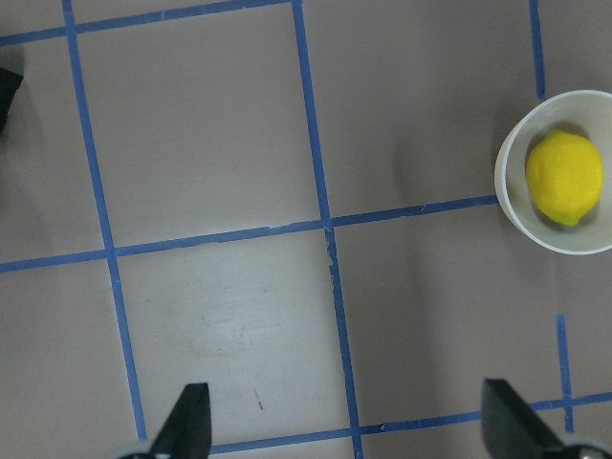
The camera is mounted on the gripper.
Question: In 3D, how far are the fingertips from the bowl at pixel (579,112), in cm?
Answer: 40.7

